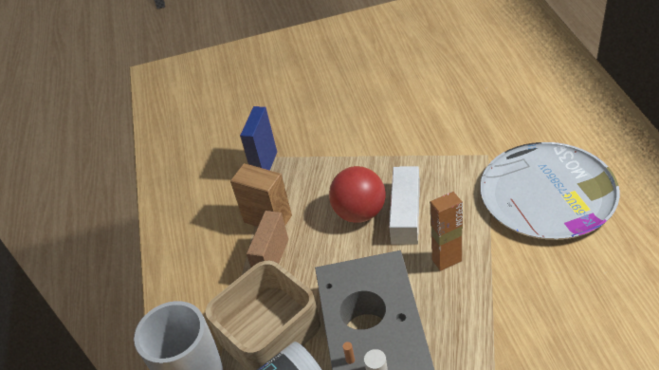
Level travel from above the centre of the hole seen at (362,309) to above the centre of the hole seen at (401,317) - 34 mm
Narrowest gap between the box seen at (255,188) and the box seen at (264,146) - 35 mm
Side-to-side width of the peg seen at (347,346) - 7 mm
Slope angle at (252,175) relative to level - 0°
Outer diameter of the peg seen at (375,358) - 17 mm
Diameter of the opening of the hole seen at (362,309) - 40 mm
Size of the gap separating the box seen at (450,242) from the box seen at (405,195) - 24 mm
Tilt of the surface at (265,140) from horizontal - 90°
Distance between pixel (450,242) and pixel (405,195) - 81 mm
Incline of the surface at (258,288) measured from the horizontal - 89°
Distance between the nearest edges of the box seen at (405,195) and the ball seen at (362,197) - 6 mm
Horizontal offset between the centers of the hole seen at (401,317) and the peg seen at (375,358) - 55 mm
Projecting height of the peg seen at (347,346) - 22 mm
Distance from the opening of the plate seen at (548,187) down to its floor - 9 mm
